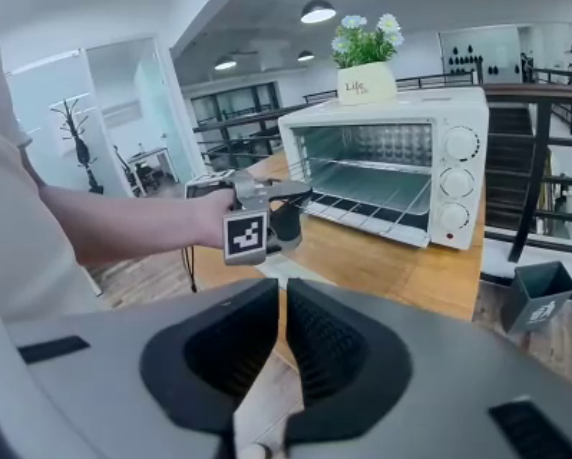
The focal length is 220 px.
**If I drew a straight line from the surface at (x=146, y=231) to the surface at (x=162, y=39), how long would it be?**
roughly 3.26 meters

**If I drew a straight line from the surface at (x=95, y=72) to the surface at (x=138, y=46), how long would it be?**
roughly 0.71 meters

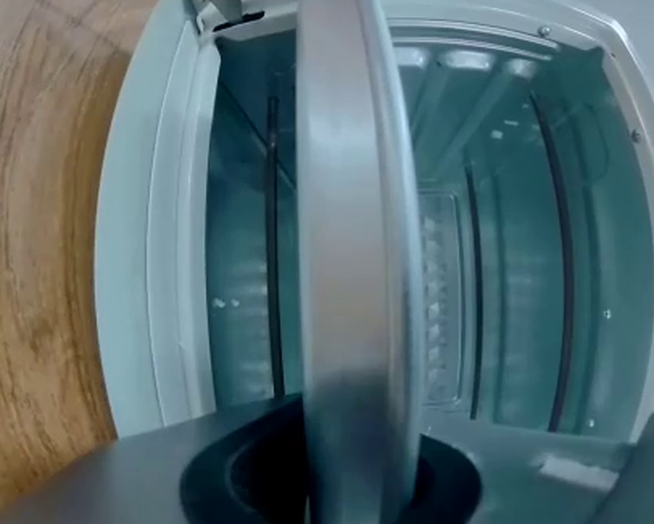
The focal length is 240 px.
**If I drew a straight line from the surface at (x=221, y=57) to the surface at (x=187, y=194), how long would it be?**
roughly 0.08 meters

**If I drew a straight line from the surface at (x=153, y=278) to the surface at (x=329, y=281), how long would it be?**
roughly 0.06 meters

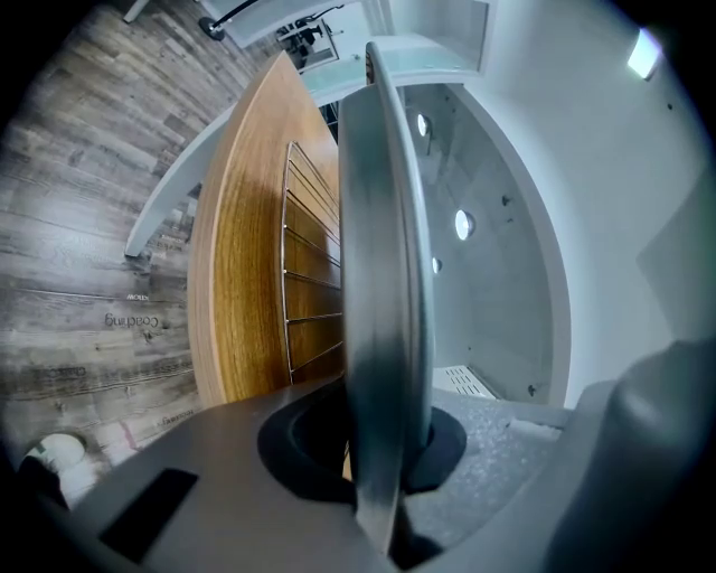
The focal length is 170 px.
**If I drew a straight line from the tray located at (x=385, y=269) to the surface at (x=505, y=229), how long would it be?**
roughly 3.85 meters

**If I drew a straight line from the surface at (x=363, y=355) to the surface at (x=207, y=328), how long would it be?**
roughly 0.06 meters

